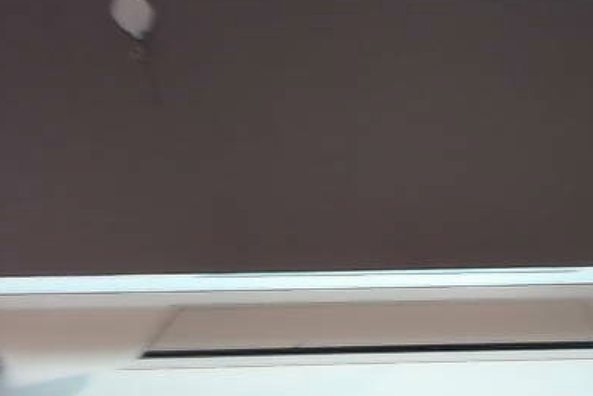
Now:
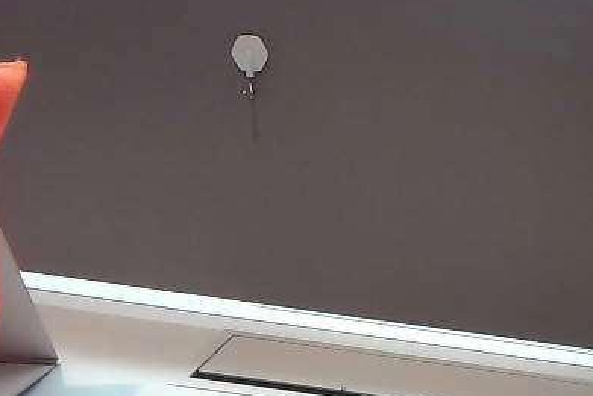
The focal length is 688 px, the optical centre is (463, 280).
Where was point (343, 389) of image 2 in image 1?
[300, 345]
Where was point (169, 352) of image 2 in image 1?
[115, 337]
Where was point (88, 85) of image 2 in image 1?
out of view
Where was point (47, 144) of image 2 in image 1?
out of view
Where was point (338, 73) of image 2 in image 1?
[237, 22]
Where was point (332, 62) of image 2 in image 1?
[228, 11]
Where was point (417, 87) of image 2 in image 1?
[322, 25]
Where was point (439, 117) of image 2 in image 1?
[350, 54]
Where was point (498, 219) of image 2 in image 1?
[428, 151]
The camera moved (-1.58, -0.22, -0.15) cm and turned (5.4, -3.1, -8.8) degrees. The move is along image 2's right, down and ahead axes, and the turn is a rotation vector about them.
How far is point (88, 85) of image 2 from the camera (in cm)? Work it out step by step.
Match in image 1: out of view, so can't triangulate
Depth by eye ≈ 61.4 cm
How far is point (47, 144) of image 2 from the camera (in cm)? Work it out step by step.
Match in image 1: out of view, so can't triangulate
Depth by eye ≈ 63.3 cm
